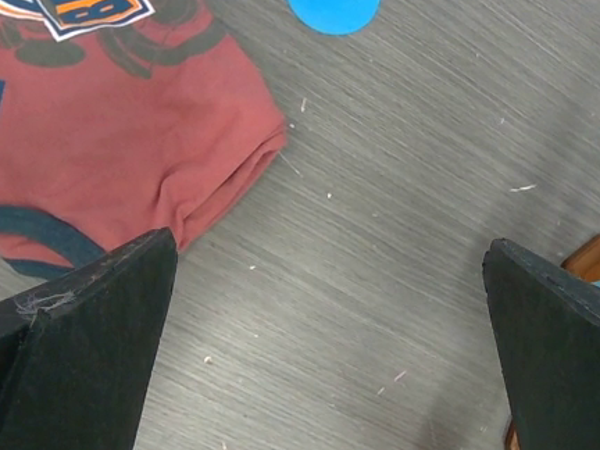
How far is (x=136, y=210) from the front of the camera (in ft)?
1.050

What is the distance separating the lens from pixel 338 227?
38.6 cm

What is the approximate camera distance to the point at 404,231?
0.396m

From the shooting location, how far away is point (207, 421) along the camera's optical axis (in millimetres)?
365

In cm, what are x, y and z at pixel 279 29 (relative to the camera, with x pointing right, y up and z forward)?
(-1.4, 13.9, 38.1)

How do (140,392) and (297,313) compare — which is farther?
(297,313)

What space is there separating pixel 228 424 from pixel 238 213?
5.43 inches

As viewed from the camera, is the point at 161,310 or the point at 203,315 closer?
the point at 161,310

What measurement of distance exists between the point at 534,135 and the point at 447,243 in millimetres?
117

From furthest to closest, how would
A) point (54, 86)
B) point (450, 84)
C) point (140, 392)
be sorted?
1. point (450, 84)
2. point (54, 86)
3. point (140, 392)

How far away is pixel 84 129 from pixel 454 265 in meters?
0.269

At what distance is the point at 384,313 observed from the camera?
391 mm

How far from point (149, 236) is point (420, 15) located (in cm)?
33.8

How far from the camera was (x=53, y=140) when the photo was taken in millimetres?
305

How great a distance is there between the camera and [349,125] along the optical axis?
15.35 inches

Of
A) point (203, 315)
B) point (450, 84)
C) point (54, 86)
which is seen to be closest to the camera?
point (54, 86)

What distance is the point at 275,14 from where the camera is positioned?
14.99 inches

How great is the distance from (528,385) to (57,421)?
91 mm

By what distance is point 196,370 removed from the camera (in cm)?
36.4

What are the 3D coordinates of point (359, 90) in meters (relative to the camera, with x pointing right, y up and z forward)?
(0.043, 0.099, 0.392)

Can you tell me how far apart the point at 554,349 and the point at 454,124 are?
1.081 feet

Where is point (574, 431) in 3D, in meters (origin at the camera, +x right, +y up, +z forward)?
(0.048, -0.036, 0.094)
